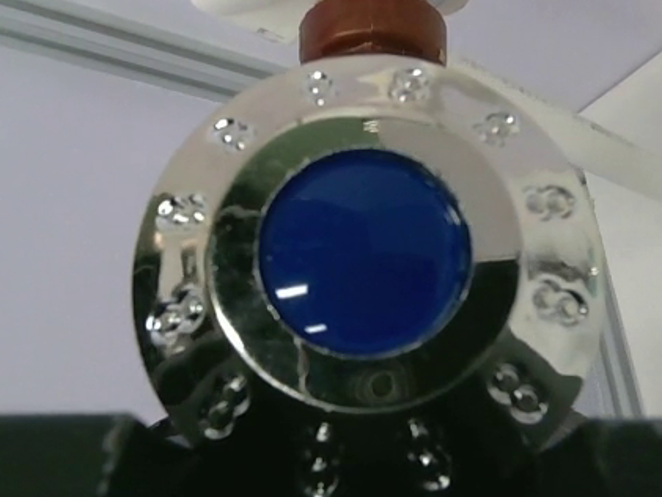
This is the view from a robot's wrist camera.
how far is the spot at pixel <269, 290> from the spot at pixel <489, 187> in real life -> ~2.9 cm
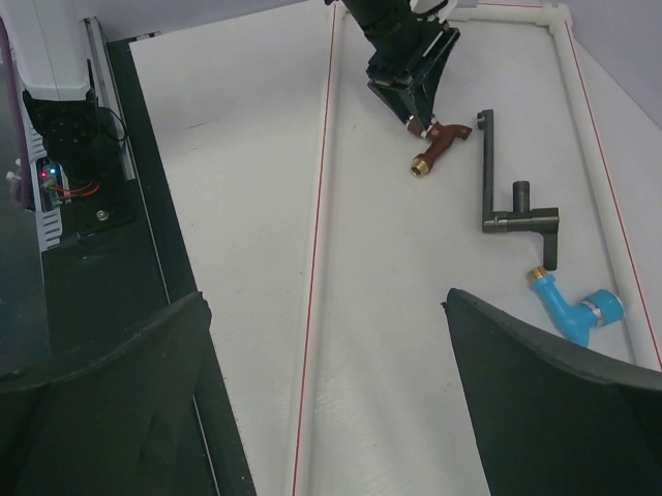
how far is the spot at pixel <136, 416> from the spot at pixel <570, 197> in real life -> ~59.5 cm
